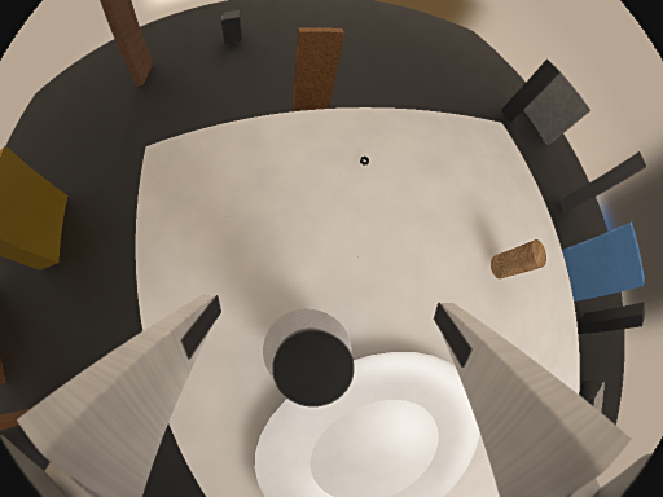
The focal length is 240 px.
To center the plate seen at 373,435 on the tool axis, the gripper moves 4.3 centimetres right and 17.4 centimetres down.
In image space, the end effector points at point 372,408 after moving down.
The displacement from the fingertips to the bottle seen at 310,357 in the end-effector frame is 0.6 centimetres left, 0.4 centimetres down and 2.5 centimetres back.
The gripper's remaining advance to be level with the cylinder seen at 519,259 is 10.6 centimetres.
To grasp the cylinder seen at 519,259, the jaws have to slide right.
To aim directly at point 255,434, the end effector must shift, in its own camera frame, down.
